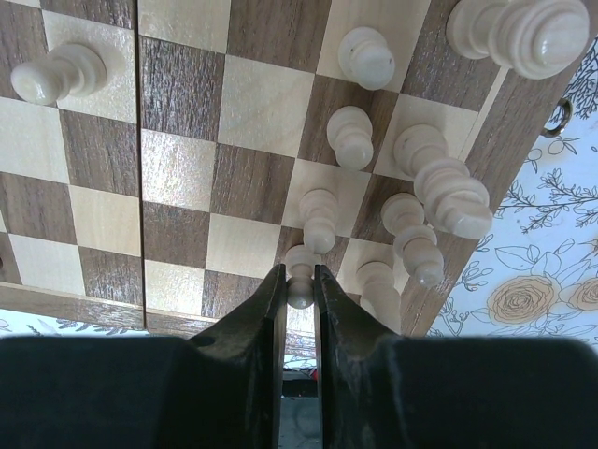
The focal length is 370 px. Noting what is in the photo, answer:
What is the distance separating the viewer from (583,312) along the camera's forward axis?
215mm

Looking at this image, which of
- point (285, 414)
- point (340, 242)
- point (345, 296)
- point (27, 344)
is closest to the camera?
point (27, 344)

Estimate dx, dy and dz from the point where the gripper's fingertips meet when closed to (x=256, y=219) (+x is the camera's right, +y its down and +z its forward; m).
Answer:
(-0.017, -0.023, 0.004)

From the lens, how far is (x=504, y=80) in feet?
0.402

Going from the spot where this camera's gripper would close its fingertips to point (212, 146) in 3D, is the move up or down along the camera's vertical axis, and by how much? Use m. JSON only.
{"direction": "up", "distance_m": 0.050}

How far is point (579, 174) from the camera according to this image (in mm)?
167

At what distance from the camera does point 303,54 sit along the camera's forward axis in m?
0.119

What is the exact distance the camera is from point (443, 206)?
9.4cm

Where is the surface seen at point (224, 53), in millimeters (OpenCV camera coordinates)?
(-25, -57, 119)

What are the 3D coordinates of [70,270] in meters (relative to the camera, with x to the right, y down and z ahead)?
(-0.109, 0.020, 0.169)

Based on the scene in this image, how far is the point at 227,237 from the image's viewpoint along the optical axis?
0.158m

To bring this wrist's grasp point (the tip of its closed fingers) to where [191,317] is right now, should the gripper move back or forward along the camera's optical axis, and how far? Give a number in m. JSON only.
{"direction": "forward", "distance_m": 0.035}

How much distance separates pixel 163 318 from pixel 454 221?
0.152m

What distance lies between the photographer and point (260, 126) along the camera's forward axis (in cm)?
13.2

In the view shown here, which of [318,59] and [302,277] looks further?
[302,277]

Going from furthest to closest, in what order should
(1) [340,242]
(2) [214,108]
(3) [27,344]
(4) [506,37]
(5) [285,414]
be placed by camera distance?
1. (5) [285,414]
2. (1) [340,242]
3. (2) [214,108]
4. (4) [506,37]
5. (3) [27,344]

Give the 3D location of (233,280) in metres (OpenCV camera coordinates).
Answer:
(-0.032, 0.024, 0.171)

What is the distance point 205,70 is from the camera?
12.1cm

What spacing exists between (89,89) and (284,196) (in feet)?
0.249

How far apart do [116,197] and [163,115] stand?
42 mm

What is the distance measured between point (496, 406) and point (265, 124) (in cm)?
11.8

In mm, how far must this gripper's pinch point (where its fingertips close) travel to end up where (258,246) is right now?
24

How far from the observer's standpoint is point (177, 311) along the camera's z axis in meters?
0.182

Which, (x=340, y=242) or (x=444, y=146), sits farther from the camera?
(x=340, y=242)

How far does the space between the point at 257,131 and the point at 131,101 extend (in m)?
0.045

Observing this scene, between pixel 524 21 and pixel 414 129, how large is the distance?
54mm

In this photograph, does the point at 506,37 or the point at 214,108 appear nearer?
the point at 506,37
